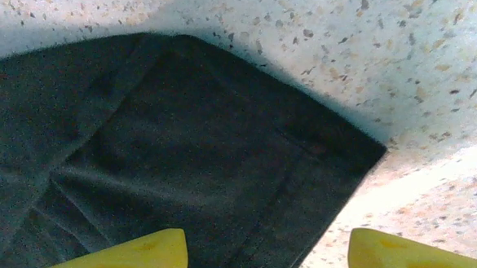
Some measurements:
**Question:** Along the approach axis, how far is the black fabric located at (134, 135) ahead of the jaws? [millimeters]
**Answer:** About 53 mm.

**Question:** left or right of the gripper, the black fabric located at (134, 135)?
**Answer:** Left.

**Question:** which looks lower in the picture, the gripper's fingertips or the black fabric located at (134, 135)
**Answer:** The gripper's fingertips.

